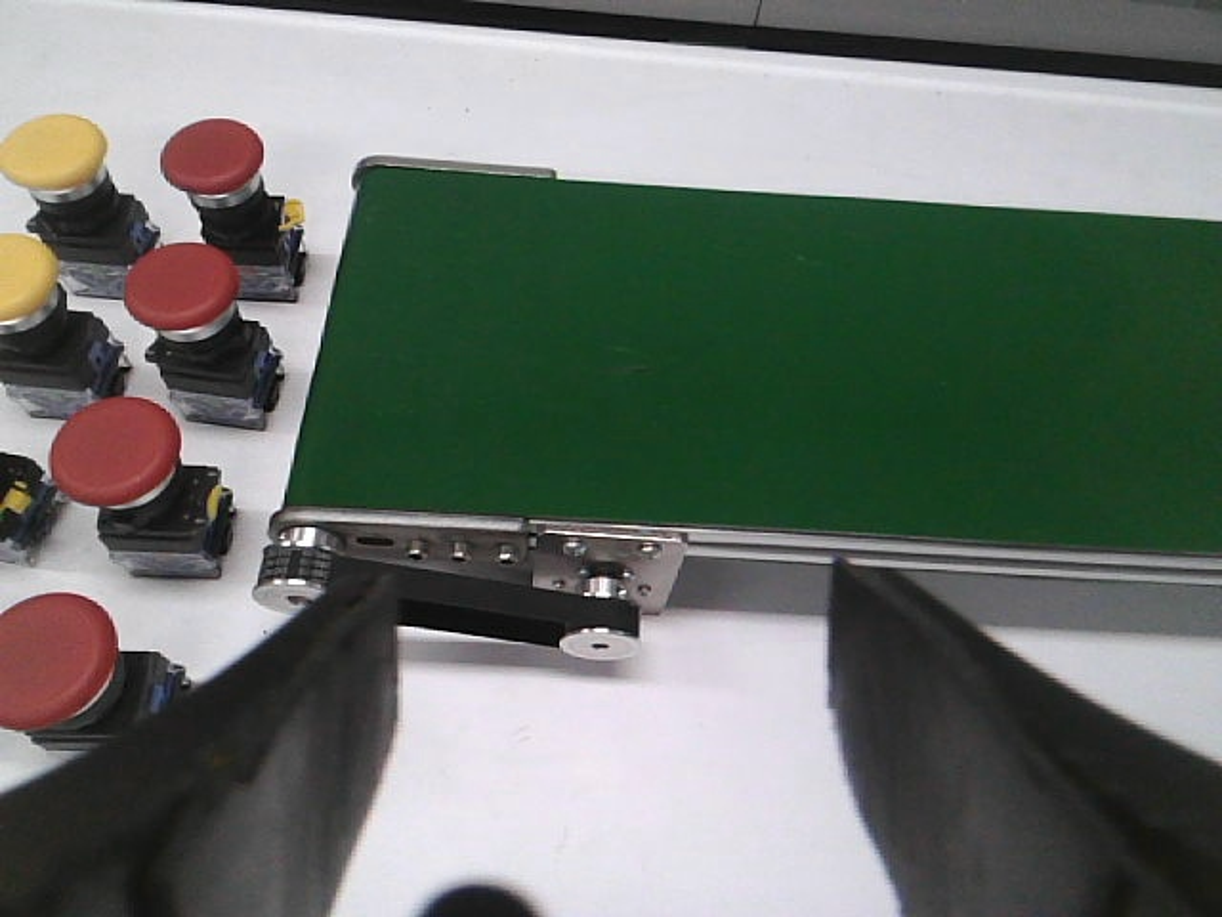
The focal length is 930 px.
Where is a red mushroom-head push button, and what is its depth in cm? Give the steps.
Location: (58, 635)
Endpoints: (59, 593), (59, 723)
Size in the image = 723 - 593 = 130 px
Actual size ~ 3.6 cm
Distance from the camera = focal length * actual size / size in the image = 930 * 3.6 / 130 = 25.8 cm
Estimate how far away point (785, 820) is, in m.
0.321
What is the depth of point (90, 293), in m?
0.407
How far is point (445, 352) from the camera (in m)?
0.327
